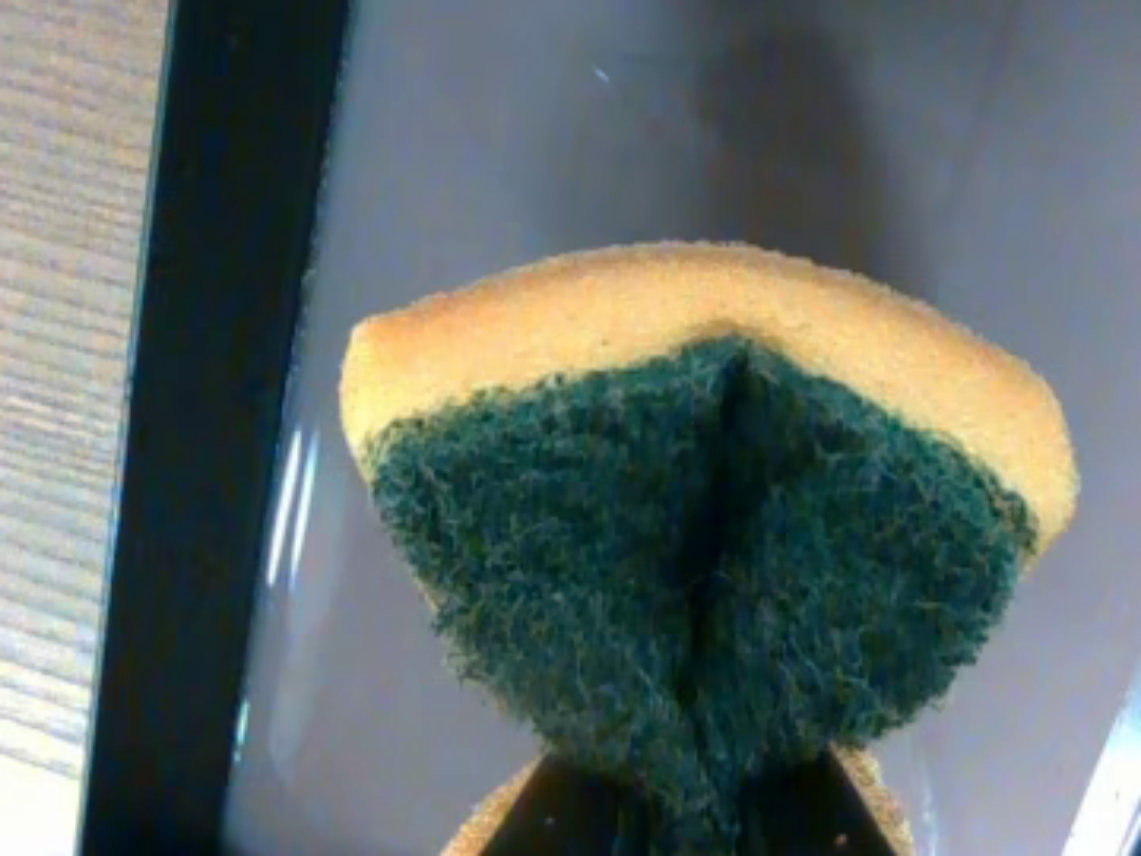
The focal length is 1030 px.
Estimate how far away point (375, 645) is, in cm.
19.5
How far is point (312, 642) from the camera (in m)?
0.196
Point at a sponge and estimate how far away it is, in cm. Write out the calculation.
Position in the image: (724, 480)
Endpoints: (472, 680), (925, 308)
Apparent size = sqrt((925 - 472)^2 + (680 - 308)^2) = 586 px
Physical size: about 4.5 cm
Depth = focal length * physical size / apparent size = 1030 * 4.5 / 586 = 7.9 cm
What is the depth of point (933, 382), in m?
0.079
